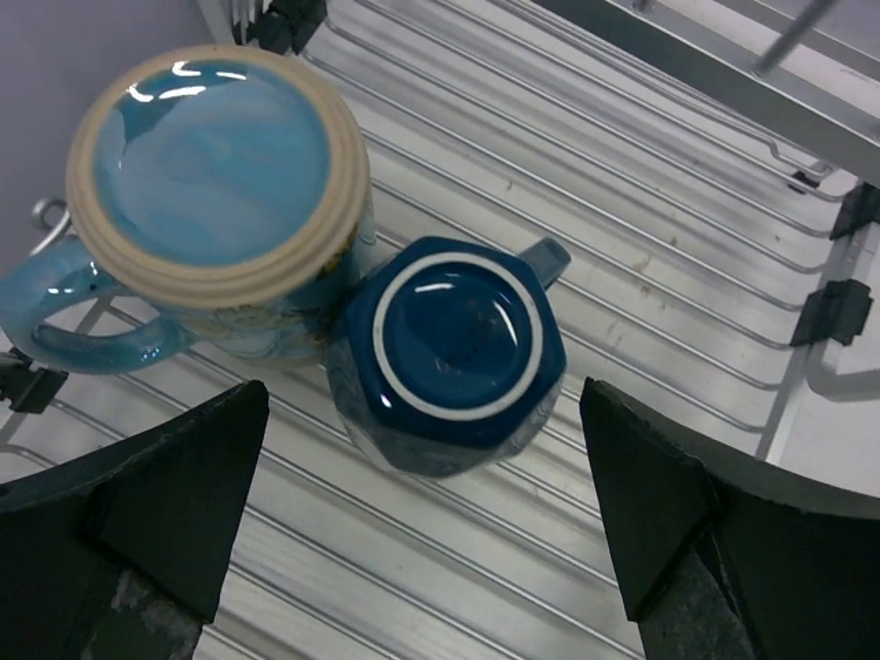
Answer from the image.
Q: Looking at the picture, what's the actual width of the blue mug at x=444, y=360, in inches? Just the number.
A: 2.8
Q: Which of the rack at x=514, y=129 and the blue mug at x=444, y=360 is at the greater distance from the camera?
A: rack
